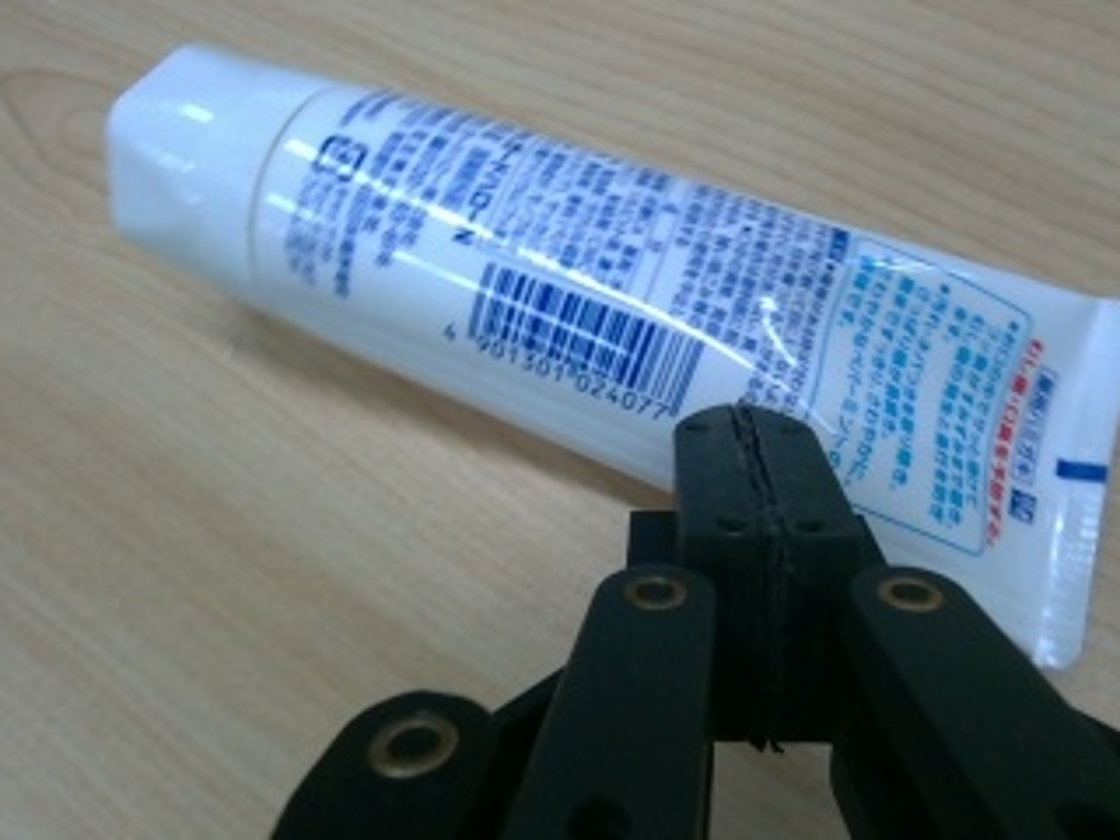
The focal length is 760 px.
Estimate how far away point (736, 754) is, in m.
0.113
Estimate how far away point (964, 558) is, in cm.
9.9
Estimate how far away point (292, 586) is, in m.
0.124
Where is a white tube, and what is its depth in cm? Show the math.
Position in the image: (586, 288)
Edge pixels: (114, 203), (1103, 488)
Span in pixels = sqrt((1103 - 114)^2 + (488 - 203)^2) = 1029 px
Real span ≈ 16.3 cm
Distance from the camera = focal length * real span / span in pixels = 760 * 16.3 / 1029 = 12.0 cm
